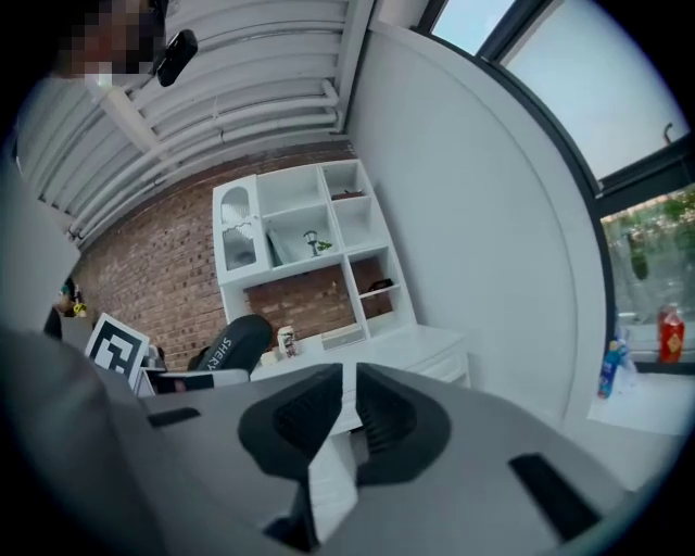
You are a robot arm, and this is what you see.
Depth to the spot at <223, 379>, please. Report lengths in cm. Around 15.1 cm.
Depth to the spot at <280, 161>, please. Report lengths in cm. Around 125.8 cm.
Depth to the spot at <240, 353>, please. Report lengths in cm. Around 18.6 cm.
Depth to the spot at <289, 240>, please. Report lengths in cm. Around 107.9 cm.
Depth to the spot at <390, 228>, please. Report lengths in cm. Around 122.3 cm.
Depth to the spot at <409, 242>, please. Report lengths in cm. Around 104.0 cm.
